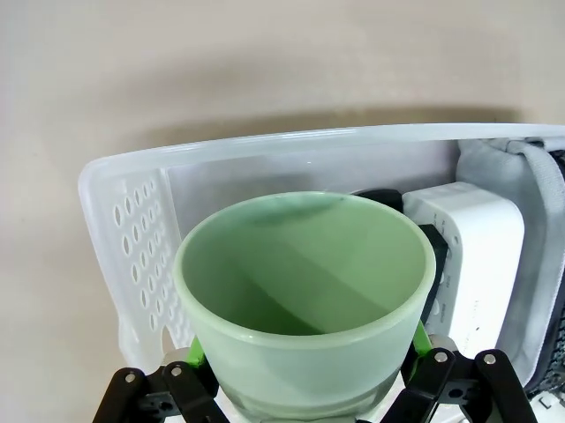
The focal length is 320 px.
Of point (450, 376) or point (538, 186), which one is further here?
point (538, 186)

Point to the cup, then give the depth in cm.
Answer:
(305, 295), 13.5 cm

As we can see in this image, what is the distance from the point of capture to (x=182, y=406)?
2.98 inches

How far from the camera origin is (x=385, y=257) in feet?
0.363

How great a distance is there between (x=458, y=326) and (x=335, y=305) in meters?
0.079

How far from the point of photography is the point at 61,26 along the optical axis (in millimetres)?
126

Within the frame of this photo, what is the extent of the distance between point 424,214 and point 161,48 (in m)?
0.168

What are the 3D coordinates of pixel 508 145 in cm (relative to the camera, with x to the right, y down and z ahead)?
(12.3, -3.9, 14.2)

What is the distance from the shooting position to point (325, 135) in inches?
4.18

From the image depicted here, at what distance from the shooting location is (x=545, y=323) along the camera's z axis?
138 mm

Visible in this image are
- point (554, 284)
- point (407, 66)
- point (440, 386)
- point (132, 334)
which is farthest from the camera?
point (407, 66)

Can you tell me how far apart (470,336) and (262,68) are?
0.191 metres

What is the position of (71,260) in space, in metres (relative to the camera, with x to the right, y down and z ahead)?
(-0.133, 0.028, 0.170)

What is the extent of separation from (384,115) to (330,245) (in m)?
0.101

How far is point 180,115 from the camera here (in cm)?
15.9

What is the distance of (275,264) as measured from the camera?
12.8 cm

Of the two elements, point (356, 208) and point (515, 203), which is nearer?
point (356, 208)

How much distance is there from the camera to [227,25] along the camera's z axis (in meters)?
0.148

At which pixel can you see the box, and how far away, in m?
[478, 263], 0.140 m
